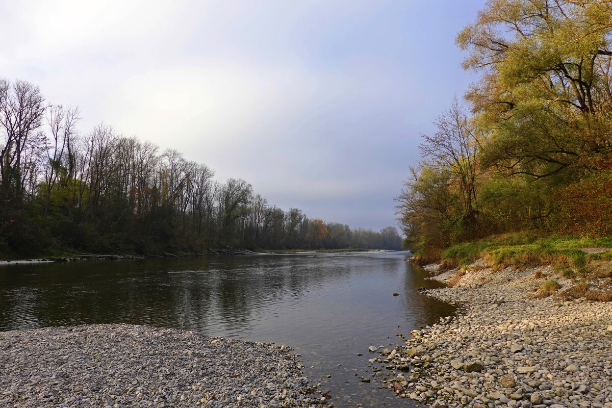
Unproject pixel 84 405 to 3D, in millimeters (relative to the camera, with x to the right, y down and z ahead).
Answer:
(-3847, 3509, 5848)

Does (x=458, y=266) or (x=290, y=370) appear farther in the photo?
(x=458, y=266)

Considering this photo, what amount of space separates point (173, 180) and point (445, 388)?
2956 inches

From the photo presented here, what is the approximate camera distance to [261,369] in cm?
786

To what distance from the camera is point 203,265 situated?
43.5 metres

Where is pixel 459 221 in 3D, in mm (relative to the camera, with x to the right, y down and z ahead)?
(14497, 1659, 31688)

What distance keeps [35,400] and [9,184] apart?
4716 centimetres

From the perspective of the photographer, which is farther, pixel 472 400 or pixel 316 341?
pixel 316 341

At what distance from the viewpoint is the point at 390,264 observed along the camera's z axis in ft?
153

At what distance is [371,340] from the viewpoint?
10383 mm

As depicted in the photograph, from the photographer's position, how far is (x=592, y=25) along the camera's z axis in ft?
37.3

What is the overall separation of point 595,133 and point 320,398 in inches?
684

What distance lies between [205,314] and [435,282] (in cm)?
1627

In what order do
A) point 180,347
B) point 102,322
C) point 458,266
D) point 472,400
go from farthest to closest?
1. point 458,266
2. point 102,322
3. point 180,347
4. point 472,400

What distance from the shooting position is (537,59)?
59.3 ft

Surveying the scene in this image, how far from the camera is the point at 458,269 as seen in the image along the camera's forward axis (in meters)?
26.0

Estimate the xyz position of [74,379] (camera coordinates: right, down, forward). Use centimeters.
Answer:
(-476, 360, 691)

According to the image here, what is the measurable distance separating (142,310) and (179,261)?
119 ft

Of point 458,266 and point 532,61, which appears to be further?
point 458,266

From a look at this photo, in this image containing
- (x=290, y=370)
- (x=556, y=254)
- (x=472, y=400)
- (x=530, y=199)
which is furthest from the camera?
(x=530, y=199)

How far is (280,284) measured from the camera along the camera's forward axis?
24828 millimetres

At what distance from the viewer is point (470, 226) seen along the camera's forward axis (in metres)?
31.3

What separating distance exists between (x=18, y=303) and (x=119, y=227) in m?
45.8
